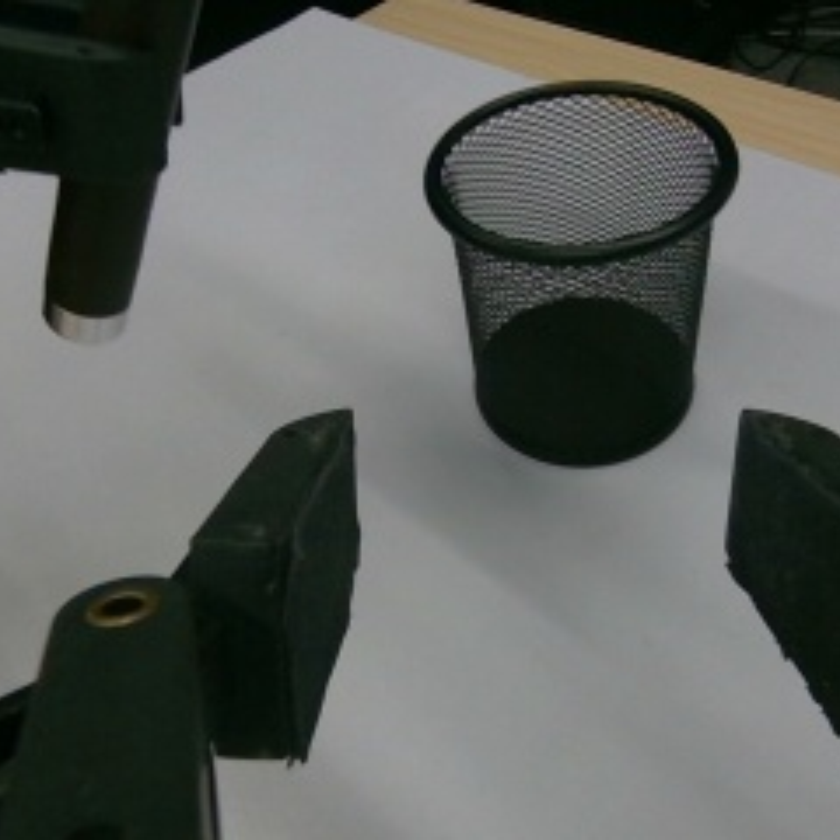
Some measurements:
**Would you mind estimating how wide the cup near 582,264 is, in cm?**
7.4cm.

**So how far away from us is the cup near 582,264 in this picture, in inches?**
7.7in.

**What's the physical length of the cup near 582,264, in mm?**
127mm.

